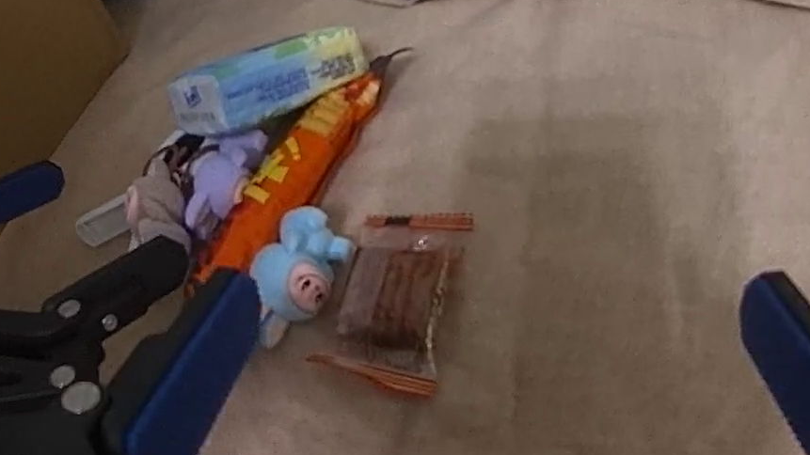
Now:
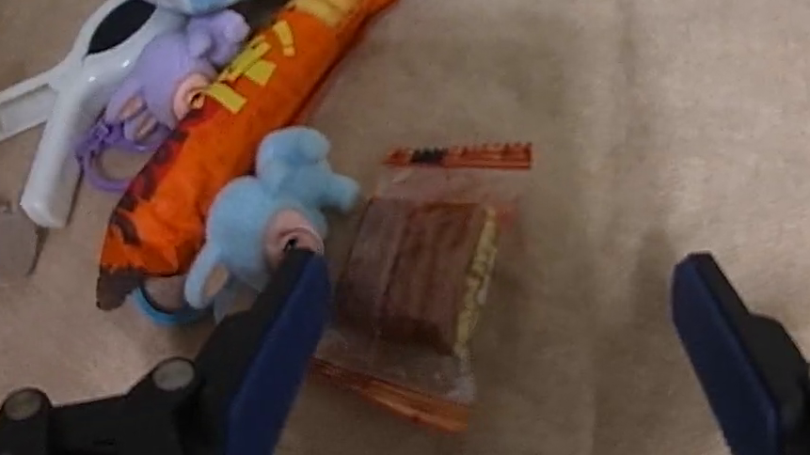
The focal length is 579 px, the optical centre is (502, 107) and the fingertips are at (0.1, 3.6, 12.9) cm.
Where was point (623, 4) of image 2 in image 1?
[546, 78]
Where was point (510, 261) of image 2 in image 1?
[456, 280]
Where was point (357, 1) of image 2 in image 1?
[342, 115]
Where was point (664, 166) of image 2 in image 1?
[572, 195]
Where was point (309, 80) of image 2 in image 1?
[315, 175]
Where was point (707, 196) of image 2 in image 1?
[606, 212]
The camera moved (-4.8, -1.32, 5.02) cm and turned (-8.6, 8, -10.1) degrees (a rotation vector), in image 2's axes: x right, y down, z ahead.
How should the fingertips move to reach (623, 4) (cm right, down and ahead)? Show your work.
Same point in image 1: (546, 78)
Lens distortion: small
Without the rotation = (546, 78) rotated by (8.6, -8, 10.1) degrees = (478, -9)
Shift in x = 478 − 623 = -145 px
Pixels from centre = 478 − 502 = -24 px
Depth = (focal length × move right − pixels from centre × move ahead) / shift = (579 × (-4.8) − (-24) × 5.02) / (-145) = (-2779.2 − (-120.48)) / (-145) = -2658.72 / (-145) = 18.3 cm
Right of the camera = (x − centre x) × depth / focal length = (623 − 502) × 18.3 / 579 = 3.8 cm
Down from the camera = (y − centre y) × depth / focal length = (4 − 107) × 18.3 / 579 = -3.3 cm
From the fingertips = (right, down, depth) − fingertips = (3.8, -3.3, 18.3) − (0.1, 3.6, 12.9) = (3.7, -6.9, 5.4) cm
Between the fingers? no
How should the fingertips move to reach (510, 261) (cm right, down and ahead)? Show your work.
Same point in image 1: (456, 280)
Lens distortion: small
Without the rotation = (456, 280) rotated by (8.6, -8, 10.1) degrees = (354, 174)
Shift in x = 354 − 510 = -156 px
Pixels from centre = 354 − 502 = -148 px
Depth = (focal length × move right − pixels from centre × move ahead) / shift = (579 × (-4.8) − (-148) × 5.02) / (-156) = (-2779.2 − (-742.96)) / (-156) = -2036.24 / (-156) = 13.1 cm
Right of the camera = (x − centre x) × depth / focal length = (510 − 502) × 13.1 / 579 = 0.2 cm
Down from the camera = (y − centre y) × depth / focal length = (261 − 107) × 13.1 / 579 = 3.5 cm
From the fingertips = (right, down, depth) − fingertips = (0.2, 3.5, 13.1) − (0.1, 3.6, 12.9) = (0.1, -0.1, 0.2) cm
Between the fingers? yes
